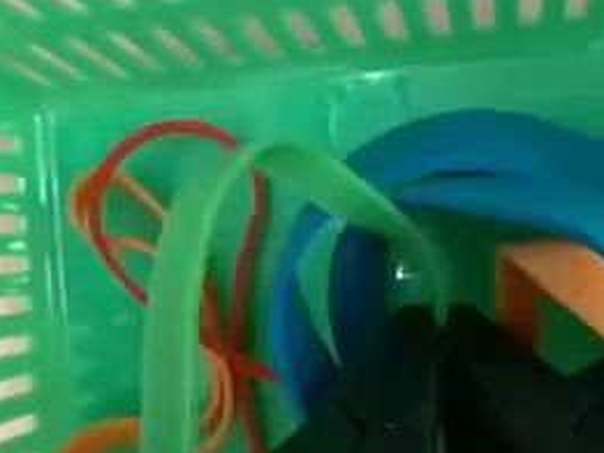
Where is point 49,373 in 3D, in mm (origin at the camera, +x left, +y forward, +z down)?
(45, 141, 26)

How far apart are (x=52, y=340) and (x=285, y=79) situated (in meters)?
0.063

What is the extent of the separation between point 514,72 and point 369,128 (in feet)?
0.086

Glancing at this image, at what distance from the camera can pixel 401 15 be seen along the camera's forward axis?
112 mm

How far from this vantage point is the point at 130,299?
0.460 feet

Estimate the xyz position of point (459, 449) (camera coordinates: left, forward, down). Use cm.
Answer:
(-1.9, 9.0, 2.7)

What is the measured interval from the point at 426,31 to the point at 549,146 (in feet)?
0.086

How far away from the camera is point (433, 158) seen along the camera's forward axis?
113mm

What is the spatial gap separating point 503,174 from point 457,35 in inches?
0.97

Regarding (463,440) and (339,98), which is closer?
(463,440)

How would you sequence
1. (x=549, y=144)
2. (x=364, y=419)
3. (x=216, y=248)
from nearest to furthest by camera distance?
1. (x=364, y=419)
2. (x=549, y=144)
3. (x=216, y=248)

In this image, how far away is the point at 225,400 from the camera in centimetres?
12.9

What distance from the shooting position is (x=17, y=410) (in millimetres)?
136

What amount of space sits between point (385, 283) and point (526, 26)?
0.150 ft

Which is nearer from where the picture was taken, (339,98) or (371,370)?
(371,370)

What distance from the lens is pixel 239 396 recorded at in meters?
0.130

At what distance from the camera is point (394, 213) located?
109 millimetres

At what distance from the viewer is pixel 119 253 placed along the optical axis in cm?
14.0

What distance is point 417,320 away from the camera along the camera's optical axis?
0.324ft

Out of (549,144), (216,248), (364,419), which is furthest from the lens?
(216,248)

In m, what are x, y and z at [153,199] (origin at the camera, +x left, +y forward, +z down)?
(0.026, 0.138, -0.005)

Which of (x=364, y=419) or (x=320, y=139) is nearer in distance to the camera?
(x=364, y=419)
